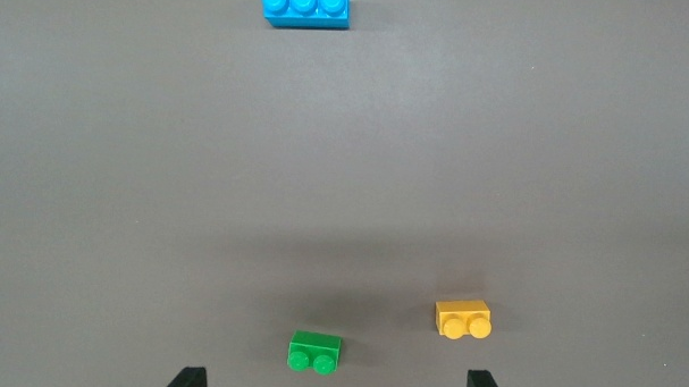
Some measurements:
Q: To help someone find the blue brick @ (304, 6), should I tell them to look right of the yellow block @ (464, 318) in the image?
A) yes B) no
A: B)
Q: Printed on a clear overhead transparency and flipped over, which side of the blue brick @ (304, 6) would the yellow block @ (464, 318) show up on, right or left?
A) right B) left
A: B)
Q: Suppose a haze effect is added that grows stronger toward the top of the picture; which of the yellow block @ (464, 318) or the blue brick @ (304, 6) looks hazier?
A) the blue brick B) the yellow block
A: A)
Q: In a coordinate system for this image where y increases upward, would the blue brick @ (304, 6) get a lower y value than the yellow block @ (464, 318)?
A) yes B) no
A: B)
